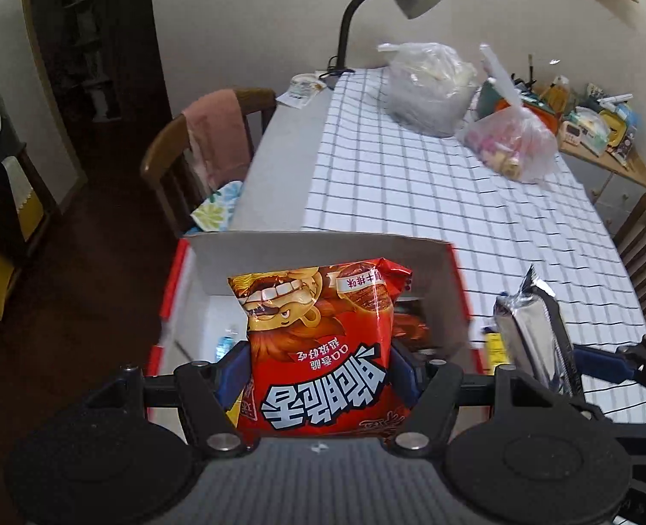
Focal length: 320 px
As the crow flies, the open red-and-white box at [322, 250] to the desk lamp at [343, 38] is 703mm.
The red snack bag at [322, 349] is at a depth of 138mm.
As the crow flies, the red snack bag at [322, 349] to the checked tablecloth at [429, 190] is 473mm.
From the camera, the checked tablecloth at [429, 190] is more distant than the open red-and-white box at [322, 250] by 208mm.
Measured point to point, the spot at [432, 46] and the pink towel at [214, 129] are 547mm apart.
